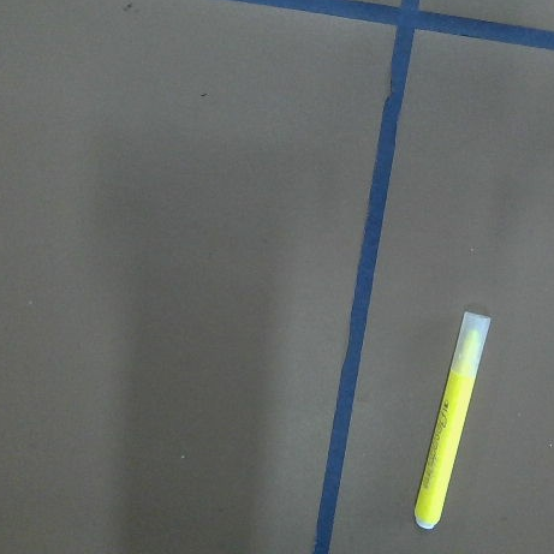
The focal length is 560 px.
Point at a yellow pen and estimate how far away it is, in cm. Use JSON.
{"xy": [451, 432], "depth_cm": 33.4}
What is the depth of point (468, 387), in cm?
33.2
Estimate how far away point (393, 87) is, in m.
0.319
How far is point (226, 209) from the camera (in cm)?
32.7
